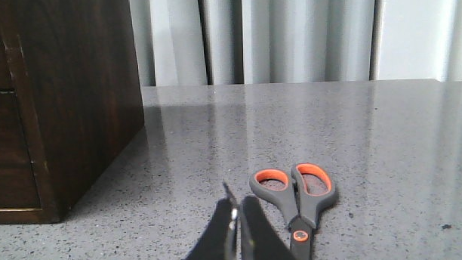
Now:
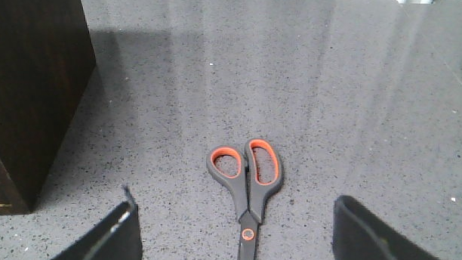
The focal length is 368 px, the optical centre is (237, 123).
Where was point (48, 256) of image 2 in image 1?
[70, 257]
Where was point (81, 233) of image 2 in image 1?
[110, 239]
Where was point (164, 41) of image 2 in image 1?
[209, 110]
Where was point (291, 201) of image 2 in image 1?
[350, 214]
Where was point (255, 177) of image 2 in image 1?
[305, 190]
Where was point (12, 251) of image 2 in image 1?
[32, 252]
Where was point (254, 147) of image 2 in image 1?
[302, 173]
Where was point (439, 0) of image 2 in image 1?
out of view
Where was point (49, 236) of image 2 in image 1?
[75, 240]
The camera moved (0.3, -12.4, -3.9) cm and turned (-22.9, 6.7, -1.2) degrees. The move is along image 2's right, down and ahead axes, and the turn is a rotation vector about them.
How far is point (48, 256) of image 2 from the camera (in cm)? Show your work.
In image 1: (70, 257)
Lens distortion: small
With the camera's turn undone = (70, 257) rotated by (22.9, -6.7, 1.2) degrees = (26, 104)
Disparity in y = 104 - 256 = -152 px
Pixels from centre = 104 - 123 = -19 px
Depth = (focal length · move down - pixels from centre · move ahead) / disparity = (368 · (-12.4) - (-19) · (-3.9)) / (-152) = (-4563.2 - 74.1) / (-152) = -4637.3 / (-152) = 30.5 cm
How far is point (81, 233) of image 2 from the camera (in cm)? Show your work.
In image 1: (110, 239)
Lens distortion: small
With the camera's turn undone = (110, 239) rotated by (22.9, -6.7, 1.2) degrees = (65, 87)
Disparity in y = 87 - 233 = -146 px
Pixels from centre = 87 - 123 = -36 px
Depth = (focal length · move down - pixels from centre · move ahead) / disparity = (368 · (-12.4) - (-36) · (-3.9)) / (-146) = (-4563.2 - 140.4) / (-146) = -4703.6 / (-146) = 32.2 cm
